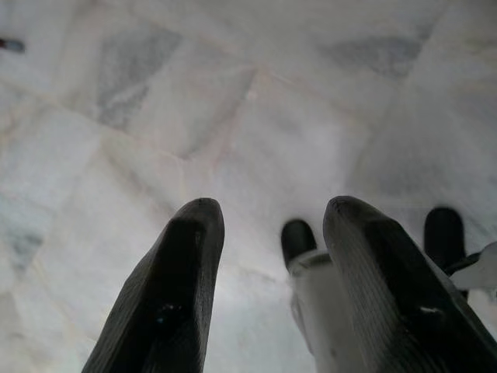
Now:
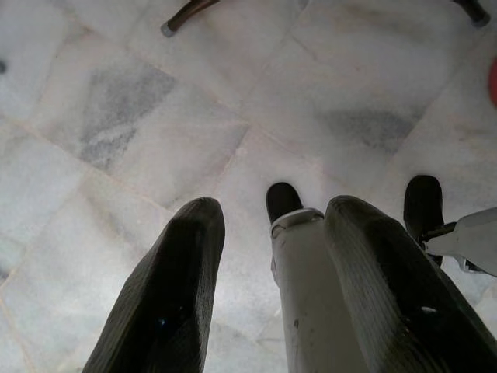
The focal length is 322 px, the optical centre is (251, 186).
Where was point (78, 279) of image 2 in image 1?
[107, 239]
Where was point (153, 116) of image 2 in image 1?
[163, 73]
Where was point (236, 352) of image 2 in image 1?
[267, 295]
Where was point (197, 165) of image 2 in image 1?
[210, 114]
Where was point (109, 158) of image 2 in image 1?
[125, 119]
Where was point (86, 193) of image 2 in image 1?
[107, 154]
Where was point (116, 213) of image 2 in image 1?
[136, 170]
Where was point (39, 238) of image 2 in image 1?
[68, 203]
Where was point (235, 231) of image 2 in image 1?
[253, 173]
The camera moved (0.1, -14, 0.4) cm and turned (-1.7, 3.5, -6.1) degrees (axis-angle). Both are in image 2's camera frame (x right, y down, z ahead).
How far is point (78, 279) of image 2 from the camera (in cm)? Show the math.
In image 1: (107, 239)
Lens distortion: small
Corrected for the turn = (107, 239) rotated by (1.7, -3.5, 6.1) degrees = (79, 214)
Shift in y = 214 - 279 = -65 px
Pixels from centre = 214 - 186 = 28 px
Depth = (focal length × move down - pixels from centre × move ahead) / shift = (322 × (-14) - 28 × 0.4) / (-65) = (-4508 - 11.2) / (-65) = -4519.2 / (-65) = 69.5 cm
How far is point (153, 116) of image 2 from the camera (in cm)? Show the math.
In image 1: (163, 73)
Lens distortion: small
Corrected for the turn = (163, 73) rotated by (1.7, -3.5, 6.1) degrees = (154, 50)
Shift in y = 50 - 116 = -66 px
Pixels from centre = 50 - 186 = -136 px
Depth = (focal length × move down - pixels from centre × move ahead) / shift = (322 × (-14) - (-136) × 0.4) / (-66) = (-4508 - (-54.4)) / (-66) = -4453.6 / (-66) = 67.5 cm
